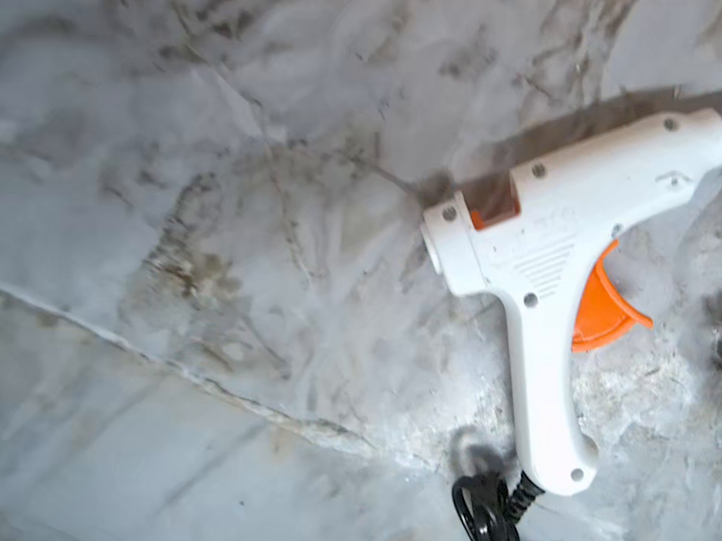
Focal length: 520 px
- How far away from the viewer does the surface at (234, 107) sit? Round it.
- Roughly 0.19 m
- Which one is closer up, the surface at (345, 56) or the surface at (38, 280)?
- The surface at (345, 56)
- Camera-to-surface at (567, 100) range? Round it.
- Roughly 0.17 m
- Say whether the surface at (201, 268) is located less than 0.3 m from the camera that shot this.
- Yep
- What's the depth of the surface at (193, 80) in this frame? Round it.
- Roughly 0.19 m
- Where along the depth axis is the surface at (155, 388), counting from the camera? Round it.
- Roughly 0.21 m
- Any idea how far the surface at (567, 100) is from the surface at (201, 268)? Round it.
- Roughly 0.14 m
